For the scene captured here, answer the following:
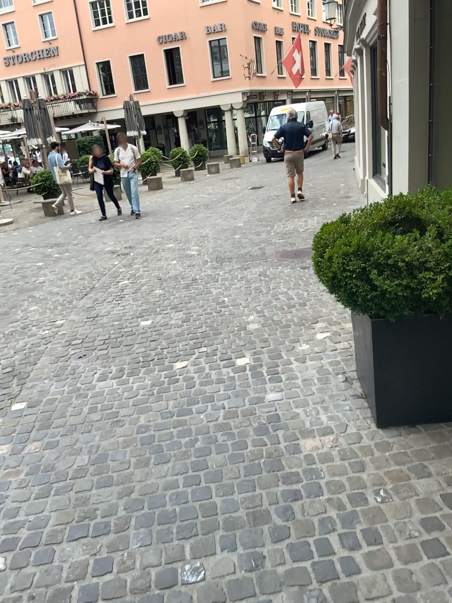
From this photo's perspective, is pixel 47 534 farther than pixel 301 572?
Yes

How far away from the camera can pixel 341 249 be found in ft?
7.85

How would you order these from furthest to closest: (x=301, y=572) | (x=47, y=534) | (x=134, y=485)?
1. (x=134, y=485)
2. (x=47, y=534)
3. (x=301, y=572)

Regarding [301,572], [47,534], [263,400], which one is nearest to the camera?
[301,572]

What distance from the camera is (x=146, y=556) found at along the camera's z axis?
1.99 meters

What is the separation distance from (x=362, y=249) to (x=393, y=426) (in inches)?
36.5

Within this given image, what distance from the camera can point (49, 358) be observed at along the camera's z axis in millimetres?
4172

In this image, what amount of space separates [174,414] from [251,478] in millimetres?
802

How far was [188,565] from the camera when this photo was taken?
1919 millimetres

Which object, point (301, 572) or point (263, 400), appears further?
point (263, 400)

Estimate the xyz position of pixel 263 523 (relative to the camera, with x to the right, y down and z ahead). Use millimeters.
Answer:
(161, 945, 2084)

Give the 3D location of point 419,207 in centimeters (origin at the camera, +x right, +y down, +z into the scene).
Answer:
(95, -43, 246)

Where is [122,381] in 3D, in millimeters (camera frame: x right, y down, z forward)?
(-729, 616, 3570)

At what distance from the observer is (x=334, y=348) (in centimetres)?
362

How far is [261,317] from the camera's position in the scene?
4383mm

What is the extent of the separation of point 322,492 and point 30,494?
4.62 ft

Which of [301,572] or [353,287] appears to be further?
[353,287]

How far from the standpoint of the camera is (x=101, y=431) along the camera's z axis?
294 centimetres

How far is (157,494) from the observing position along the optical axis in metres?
2.34

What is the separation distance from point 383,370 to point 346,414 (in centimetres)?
45

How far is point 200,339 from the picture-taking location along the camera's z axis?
4.12 meters

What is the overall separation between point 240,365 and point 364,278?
1459mm

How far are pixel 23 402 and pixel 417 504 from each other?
2586mm
